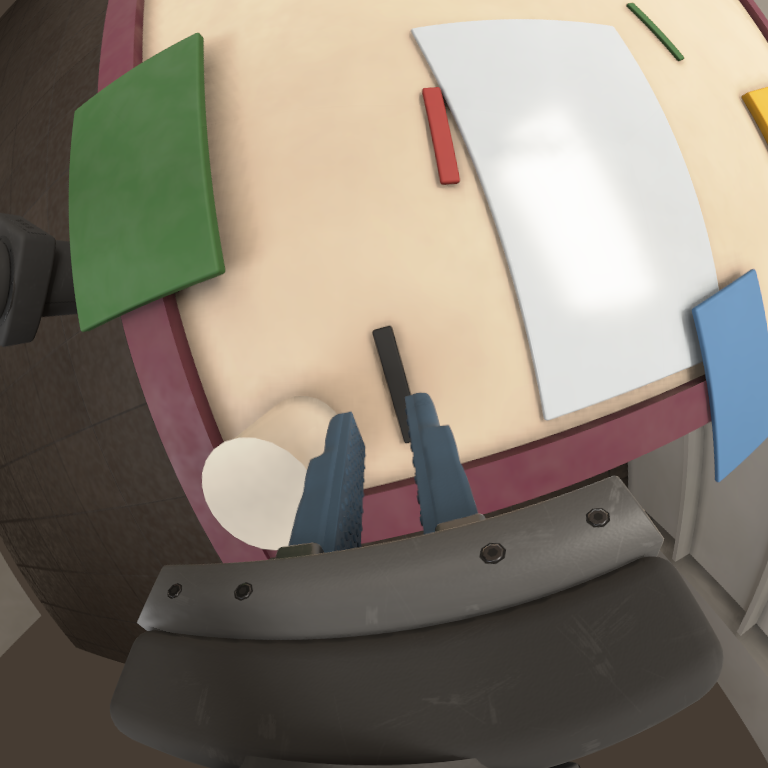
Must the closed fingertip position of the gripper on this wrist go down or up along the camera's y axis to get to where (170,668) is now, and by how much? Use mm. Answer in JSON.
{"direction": "down", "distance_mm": 38}

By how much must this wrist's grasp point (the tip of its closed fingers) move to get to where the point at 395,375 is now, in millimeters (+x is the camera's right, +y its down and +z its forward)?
(11, -25, 191)

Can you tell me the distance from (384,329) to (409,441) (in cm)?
11.5

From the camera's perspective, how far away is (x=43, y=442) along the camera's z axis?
1.401m

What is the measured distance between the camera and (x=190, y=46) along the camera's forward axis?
0.240m

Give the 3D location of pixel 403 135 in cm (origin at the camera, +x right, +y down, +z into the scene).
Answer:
(2.0, -25.4, 30.2)

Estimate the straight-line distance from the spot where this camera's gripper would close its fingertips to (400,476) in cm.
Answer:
23.8

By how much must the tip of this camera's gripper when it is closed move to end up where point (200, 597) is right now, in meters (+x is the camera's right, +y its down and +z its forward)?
(-0.040, 0.030, -0.093)

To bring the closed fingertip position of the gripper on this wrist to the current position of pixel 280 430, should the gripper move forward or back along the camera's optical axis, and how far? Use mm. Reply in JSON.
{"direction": "forward", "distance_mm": 107}

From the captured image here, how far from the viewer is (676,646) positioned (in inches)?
1.06

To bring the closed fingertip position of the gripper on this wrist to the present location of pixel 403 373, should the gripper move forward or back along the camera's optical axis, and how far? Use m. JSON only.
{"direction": "forward", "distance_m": 0.190}

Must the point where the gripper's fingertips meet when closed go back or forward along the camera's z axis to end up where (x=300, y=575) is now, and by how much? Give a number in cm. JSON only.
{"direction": "back", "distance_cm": 9.1}

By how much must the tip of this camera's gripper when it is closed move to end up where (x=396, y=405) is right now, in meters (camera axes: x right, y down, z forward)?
(0.012, 0.005, 0.197)

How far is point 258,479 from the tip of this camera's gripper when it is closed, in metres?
0.132

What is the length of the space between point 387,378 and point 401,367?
0.68 inches

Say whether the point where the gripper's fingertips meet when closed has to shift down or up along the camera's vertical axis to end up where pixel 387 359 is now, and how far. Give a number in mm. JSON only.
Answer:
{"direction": "up", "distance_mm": 40}

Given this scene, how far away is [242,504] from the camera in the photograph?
24.2 cm

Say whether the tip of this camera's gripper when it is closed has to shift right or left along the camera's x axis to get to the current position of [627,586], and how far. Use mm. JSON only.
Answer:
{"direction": "right", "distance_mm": 37}

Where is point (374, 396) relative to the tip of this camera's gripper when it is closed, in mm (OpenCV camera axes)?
(-10, -4, 205)

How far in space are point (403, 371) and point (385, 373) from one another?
0.058ft
